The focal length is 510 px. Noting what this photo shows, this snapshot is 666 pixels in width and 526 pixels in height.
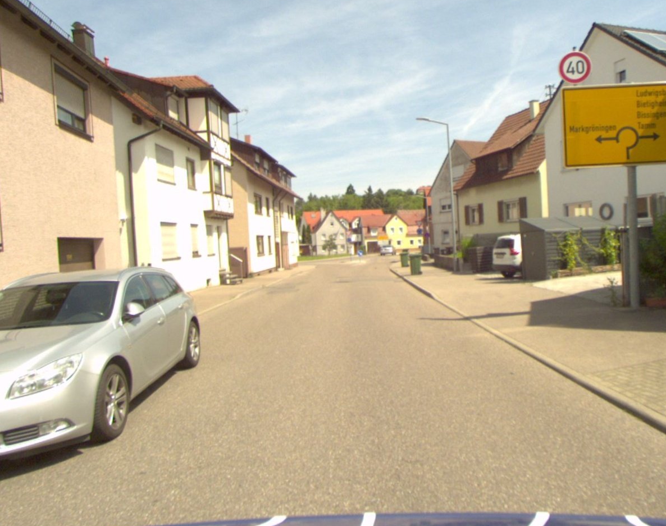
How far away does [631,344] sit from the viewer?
7.11 metres

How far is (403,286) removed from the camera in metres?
21.3

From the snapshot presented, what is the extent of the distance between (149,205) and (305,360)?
40.7 ft

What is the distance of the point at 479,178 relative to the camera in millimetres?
33024

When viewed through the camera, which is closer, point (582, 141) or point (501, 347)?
point (501, 347)

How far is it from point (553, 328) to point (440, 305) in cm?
505

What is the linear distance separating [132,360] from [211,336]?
5.91m

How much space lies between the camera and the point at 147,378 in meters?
5.58

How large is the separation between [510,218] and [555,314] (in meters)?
21.2

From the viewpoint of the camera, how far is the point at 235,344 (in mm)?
9737

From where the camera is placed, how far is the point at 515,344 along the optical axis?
26.4 feet

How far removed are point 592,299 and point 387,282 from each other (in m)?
12.3

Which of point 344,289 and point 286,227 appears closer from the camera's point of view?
point 344,289

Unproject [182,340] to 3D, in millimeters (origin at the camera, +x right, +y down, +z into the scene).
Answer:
(-1967, 1022, 6929)

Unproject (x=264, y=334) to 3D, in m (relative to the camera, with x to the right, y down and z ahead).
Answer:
(-1.36, 1.46, 10.64)

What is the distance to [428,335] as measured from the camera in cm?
962

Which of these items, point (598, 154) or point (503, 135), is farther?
point (503, 135)

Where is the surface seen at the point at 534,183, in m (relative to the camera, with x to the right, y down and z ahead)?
(11.16, -4.35, 27.34)

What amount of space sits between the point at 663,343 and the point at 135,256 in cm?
1605

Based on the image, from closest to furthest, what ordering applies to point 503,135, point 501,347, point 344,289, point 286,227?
point 501,347 → point 344,289 → point 503,135 → point 286,227

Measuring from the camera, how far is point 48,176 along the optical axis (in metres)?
11.4

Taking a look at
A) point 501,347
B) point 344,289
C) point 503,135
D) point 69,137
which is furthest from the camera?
point 503,135

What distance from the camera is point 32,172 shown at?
10836 millimetres
